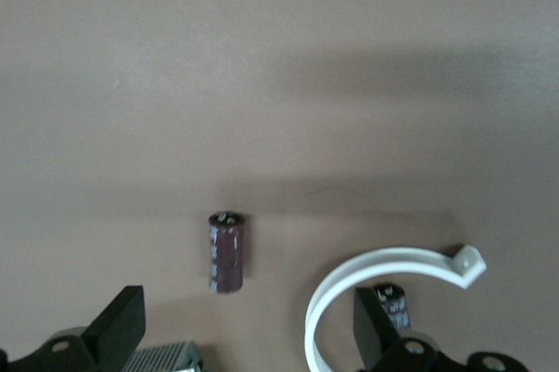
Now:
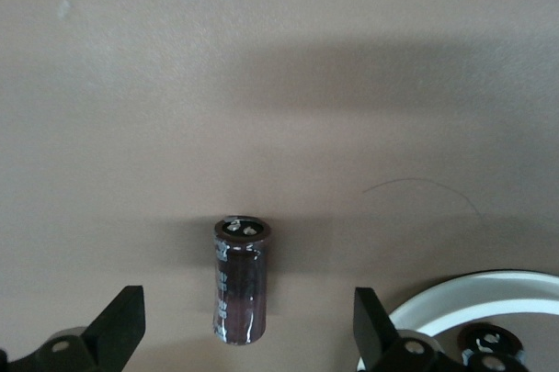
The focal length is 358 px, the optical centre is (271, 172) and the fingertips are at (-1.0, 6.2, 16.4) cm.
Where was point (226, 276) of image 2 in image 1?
[216, 248]
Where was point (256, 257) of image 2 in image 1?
[235, 237]
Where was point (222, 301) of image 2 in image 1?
[214, 264]
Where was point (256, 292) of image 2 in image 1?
[236, 259]
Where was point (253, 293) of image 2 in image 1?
[234, 260]
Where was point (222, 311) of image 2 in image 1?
[214, 272]
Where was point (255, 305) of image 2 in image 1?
[235, 267]
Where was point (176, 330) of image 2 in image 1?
[183, 288]
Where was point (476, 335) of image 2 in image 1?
[379, 289]
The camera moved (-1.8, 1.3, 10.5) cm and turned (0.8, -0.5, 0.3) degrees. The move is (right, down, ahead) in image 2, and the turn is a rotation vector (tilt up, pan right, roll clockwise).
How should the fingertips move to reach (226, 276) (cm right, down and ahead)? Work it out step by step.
Same point in image 1: (216, 248)
Lens distortion: small
Without the rotation = (216, 248) rotated by (-0.8, 0.5, -0.3) degrees = (219, 253)
Parallax in y = 253 - 276 = -23 px
Pixels from centre = 253 - 172 = 81 px
Depth = (focal length * move down - pixels from centre * move ahead) / parallax = (358 * 1.3 - 81 * 10.5) / (-23) = (465.4 - 850.5) / (-23) = -385.1 / (-23) = 16.7 cm
Right of the camera = (x - centre x) * depth / focal length = (226 - 271) * 16.7 / 358 = -2.1 cm
Down from the camera = (y - centre y) * depth / focal length = (276 - 172) * 16.7 / 358 = 4.9 cm
Offset = (right, down, depth) - fingertips = (-2.1, 4.9, 16.7) - (-1.0, 6.2, 16.4) = (-1.1, -1.3, 0.3) cm
Would the fingertips close on that exact spot? maybe
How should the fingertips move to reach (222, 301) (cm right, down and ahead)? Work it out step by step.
Same point in image 1: (214, 264)
Lens distortion: small
Without the rotation = (214, 264) rotated by (-0.8, 0.5, -0.3) degrees = (217, 270)
Parallax in y = 270 - 301 = -31 px
Pixels from centre = 270 - 172 = 98 px
Depth = (focal length * move down - pixels from centre * move ahead) / parallax = (358 * 1.3 - 98 * 10.5) / (-31) = (465.4 - 1029) / (-31) = -563.6 / (-31) = 18.2 cm
Right of the camera = (x - centre x) * depth / focal length = (222 - 271) * 18.2 / 358 = -2.5 cm
Down from the camera = (y - centre y) * depth / focal length = (301 - 172) * 18.2 / 358 = 6.6 cm
Offset = (right, down, depth) - fingertips = (-2.5, 6.6, 18.2) - (-1.0, 6.2, 16.4) = (-1.5, 0.4, 1.8) cm
Would the fingertips close on that exact spot? no
